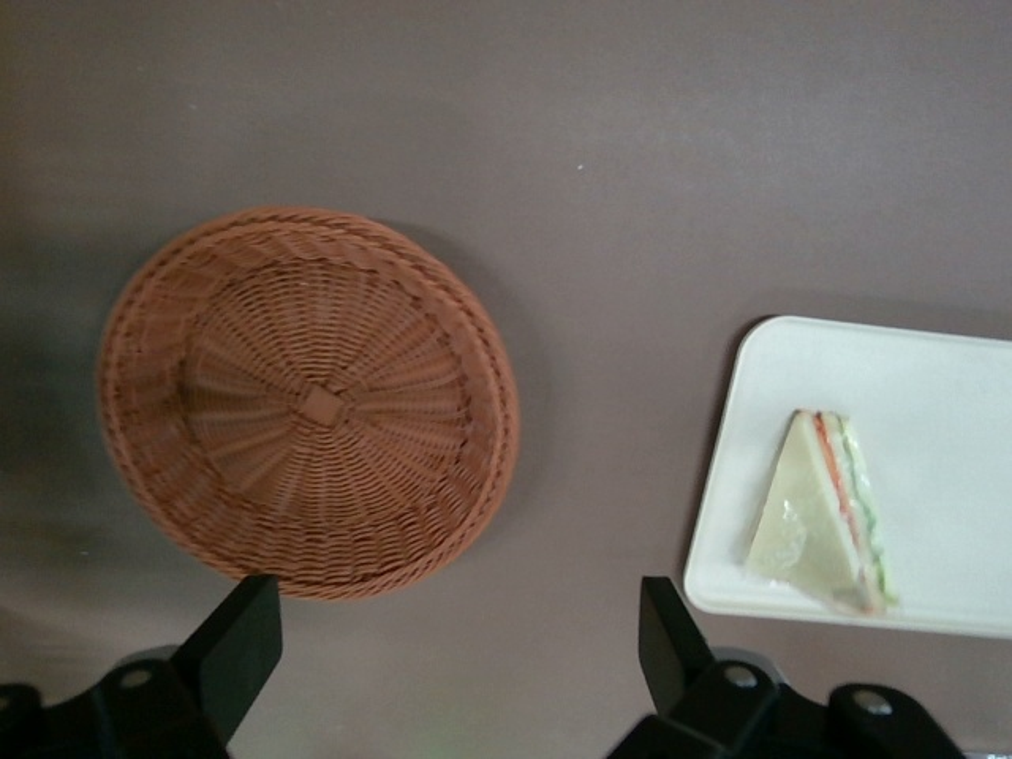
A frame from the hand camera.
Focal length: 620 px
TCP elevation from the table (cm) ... 31.6
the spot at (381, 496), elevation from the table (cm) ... 1.6
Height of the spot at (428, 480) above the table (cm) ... 1.6
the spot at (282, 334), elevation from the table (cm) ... 1.5
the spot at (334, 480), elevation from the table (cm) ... 1.6
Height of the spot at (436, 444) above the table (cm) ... 1.7
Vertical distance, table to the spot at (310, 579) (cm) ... 4.9
